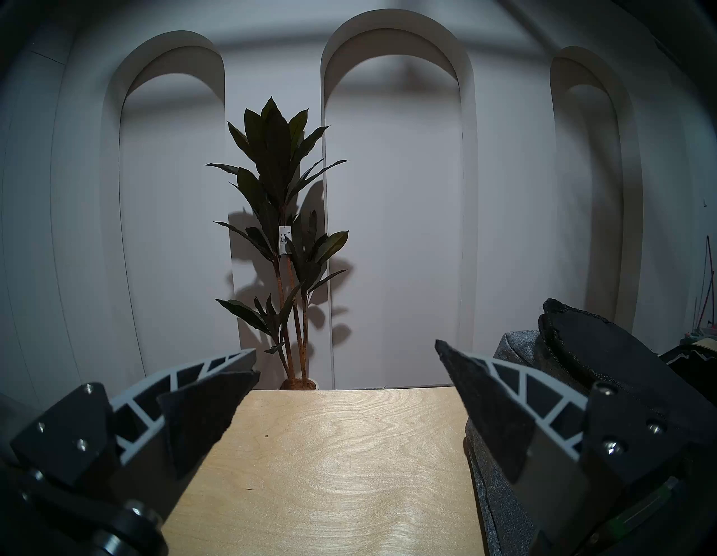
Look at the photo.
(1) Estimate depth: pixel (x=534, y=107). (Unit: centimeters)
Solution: 130.4 cm
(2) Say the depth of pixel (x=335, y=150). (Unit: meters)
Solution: 1.500 m
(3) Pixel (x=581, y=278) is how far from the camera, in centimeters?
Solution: 167.1 cm
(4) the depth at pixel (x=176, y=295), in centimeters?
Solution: 158.9 cm
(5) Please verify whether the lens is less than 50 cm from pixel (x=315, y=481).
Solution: yes
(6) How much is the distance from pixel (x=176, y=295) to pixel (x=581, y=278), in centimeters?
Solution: 264.5 cm
